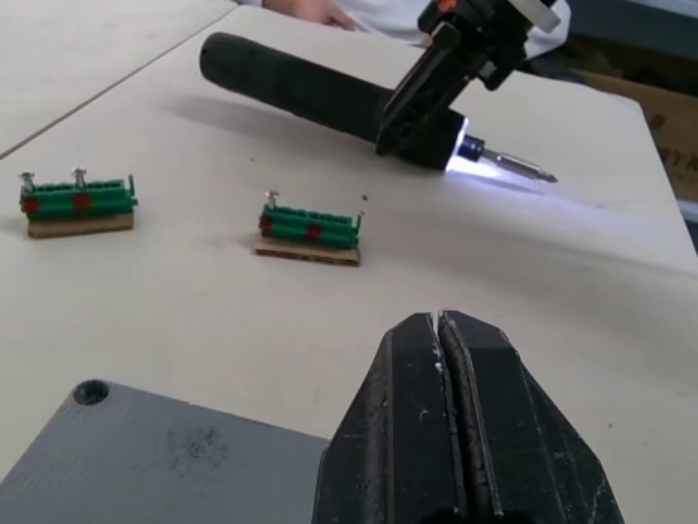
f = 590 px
### Tell me how far it is between the surface at 504,208 and the surface at 582,235.
4.8 centimeters

### the depth at the surface at 441,405?
6.8 centimeters

### depth check: the surface at 477,333 beyond the surface at 595,303? True or false?
false

### How far is the surface at 241,456 from me, looking through this camera?
13.3 centimeters

### What's the length of the vector from the surface at 595,303 to the surface at 477,333?
23.9 centimeters

### Estimate how far from the lens the surface at 414,111 is.
33.9 centimeters

### If you measured straight from the surface at 241,456 to the surface at 414,111 with a ruler, what would you get?
25.1 centimeters

### I'm checking: the surface at 504,208 further than 18 centimeters from the camera? True or false?
true

